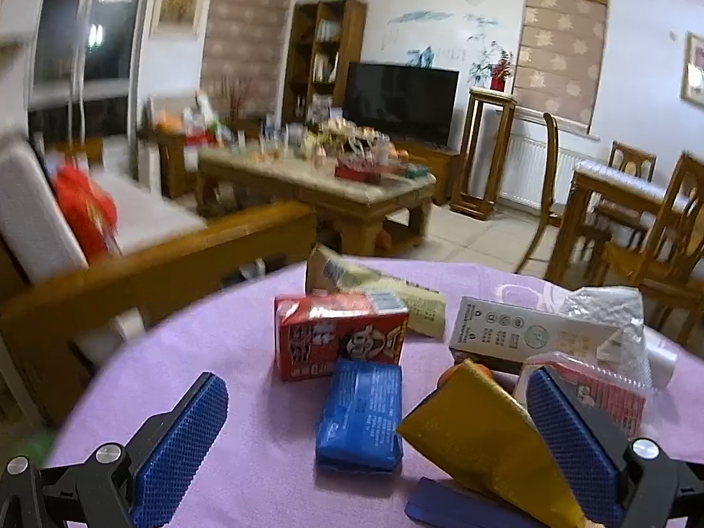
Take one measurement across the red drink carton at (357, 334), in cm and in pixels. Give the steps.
Actual size ≈ 9.4 cm
Endpoints: (275, 338), (405, 332)
Size in the image = √((405 − 275)² + (338 − 332)²) = 130 px
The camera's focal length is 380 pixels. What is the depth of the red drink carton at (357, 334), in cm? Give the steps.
Depth = focal length × actual size / size in the image = 380 × 9.4 / 130 = 27.5 cm
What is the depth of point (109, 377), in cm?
22.6
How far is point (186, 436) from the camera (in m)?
0.079
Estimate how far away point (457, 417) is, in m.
0.190
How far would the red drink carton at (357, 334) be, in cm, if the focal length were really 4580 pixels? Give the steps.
Depth = focal length × actual size / size in the image = 4580 × 9.4 / 130 = 331.2 cm
